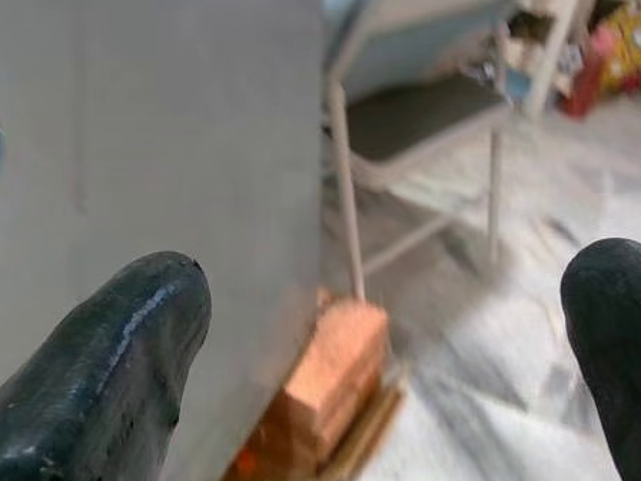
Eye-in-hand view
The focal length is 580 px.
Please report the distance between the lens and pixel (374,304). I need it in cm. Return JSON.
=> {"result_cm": 112.1}
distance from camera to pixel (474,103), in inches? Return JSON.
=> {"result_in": 37.8}
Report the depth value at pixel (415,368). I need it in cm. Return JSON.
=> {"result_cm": 100.7}
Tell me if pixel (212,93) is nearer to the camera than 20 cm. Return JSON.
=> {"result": false}
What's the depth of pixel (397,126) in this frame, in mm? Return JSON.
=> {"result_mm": 884}
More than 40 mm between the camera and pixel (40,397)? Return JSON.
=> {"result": true}
